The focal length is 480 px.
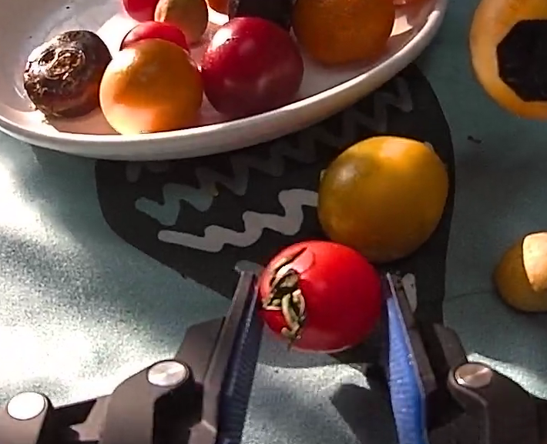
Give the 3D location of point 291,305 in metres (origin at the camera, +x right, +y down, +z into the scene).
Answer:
(0.004, 0.019, 0.110)

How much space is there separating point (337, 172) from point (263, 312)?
4.9cm

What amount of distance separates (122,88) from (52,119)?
5.8 cm

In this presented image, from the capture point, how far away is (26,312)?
0.494ft

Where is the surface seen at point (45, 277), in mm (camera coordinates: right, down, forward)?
(-82, 22, 156)

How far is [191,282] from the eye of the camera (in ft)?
0.50

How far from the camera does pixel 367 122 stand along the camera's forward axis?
19.3 centimetres

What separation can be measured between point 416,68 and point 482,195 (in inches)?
2.89

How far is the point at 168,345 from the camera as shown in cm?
14.3

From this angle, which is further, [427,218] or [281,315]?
[427,218]

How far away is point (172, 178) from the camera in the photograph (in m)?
0.18

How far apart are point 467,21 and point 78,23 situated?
0.739ft

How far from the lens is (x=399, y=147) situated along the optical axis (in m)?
0.14

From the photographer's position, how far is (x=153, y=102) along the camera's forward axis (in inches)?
6.14

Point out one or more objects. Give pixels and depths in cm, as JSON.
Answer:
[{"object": "red tomato", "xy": [320, 295], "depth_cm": 11.0}, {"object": "small yellow fruit", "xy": [538, 272], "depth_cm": 12.5}, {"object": "white oval plate", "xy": [39, 33], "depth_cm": 24.0}, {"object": "yellow lemon", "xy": [382, 197], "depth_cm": 13.2}]

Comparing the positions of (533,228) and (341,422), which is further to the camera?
(533,228)

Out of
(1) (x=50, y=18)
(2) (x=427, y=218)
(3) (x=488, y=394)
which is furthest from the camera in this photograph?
(1) (x=50, y=18)

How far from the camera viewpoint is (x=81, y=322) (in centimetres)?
14.9
